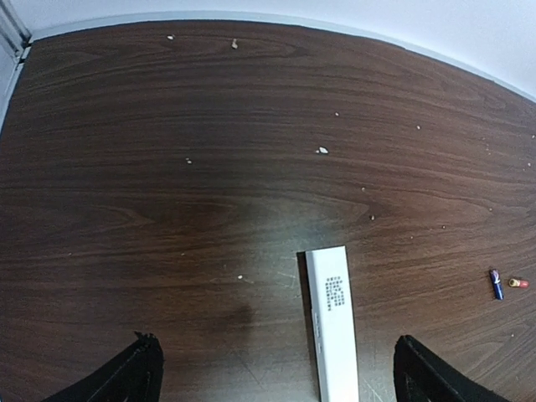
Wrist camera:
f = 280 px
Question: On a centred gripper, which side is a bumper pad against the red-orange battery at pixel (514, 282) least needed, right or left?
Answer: Left.

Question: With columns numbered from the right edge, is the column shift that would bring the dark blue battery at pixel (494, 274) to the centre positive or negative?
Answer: Positive.

